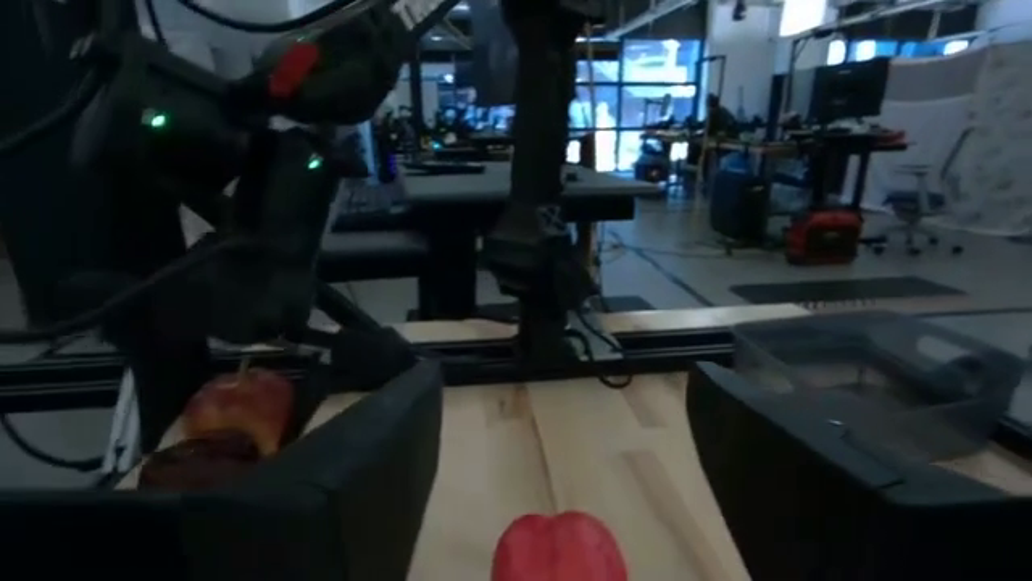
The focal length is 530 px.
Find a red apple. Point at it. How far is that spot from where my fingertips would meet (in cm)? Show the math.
Where the fingertips would meet: pixel (573, 382), depth ≈ 10.9 cm
Red apple: pixel (242, 402), depth ≈ 36.4 cm
Forward = object depth - fingertip depth = 36.4 - 10.9 = 25.5 cm
Right of the fingertips ≈ -20.5 cm
Down from the fingertips ≈ 5.8 cm
Straight-line distance = sqrt(forward^2 + right^2 + down^2) = sqrt(25.5^2 + (-20.5)^2 + 5.8^2) = 33.2 cm
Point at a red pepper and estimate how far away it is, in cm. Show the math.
Location: (560, 547)
Opposite edges: (497, 546), (618, 546)
Apparent size = 618 - 497 = 121 px
Physical size ≈ 6.0 cm
Distance from the camera = focal length * physical size / apparent size = 530 * 6.0 / 121 = 26.3 cm
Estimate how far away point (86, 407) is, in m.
0.505
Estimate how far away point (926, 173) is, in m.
4.333
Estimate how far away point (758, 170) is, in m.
4.425
